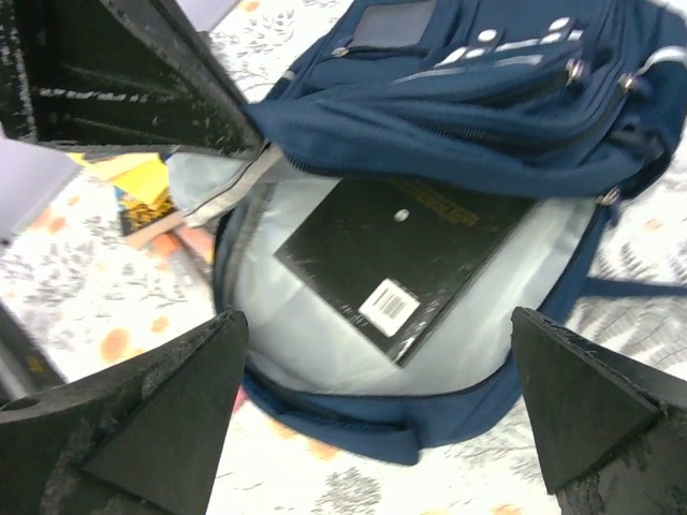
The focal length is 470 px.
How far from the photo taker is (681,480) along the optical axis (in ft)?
0.20

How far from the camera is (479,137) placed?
0.660ft

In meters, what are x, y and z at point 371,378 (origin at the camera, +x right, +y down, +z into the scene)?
(0.022, 0.093, 0.354)

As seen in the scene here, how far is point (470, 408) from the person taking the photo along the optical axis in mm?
272

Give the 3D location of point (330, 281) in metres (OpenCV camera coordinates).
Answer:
(-0.010, 0.020, 0.385)

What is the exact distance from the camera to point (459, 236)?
35.6 cm

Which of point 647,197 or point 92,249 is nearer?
point 647,197

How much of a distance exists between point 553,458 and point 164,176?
19.30 inches

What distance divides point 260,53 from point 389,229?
38.7cm

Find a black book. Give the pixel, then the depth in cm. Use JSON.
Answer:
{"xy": [404, 258], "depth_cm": 36.5}

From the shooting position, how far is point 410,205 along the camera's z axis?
1.253 feet

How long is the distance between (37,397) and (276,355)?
329 mm

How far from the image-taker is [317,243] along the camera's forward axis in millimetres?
403

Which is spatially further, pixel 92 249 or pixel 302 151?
pixel 92 249

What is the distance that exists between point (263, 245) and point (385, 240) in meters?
0.13

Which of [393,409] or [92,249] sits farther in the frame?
[92,249]

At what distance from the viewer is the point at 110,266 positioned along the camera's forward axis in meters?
0.54

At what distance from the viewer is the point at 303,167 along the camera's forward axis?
0.20 meters
